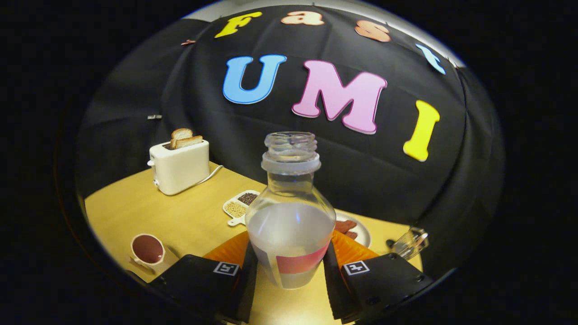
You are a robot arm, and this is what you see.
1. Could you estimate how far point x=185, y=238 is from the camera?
Maybe 240 mm.
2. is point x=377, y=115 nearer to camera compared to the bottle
no
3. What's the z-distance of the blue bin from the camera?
This photo doesn't show any blue bin.
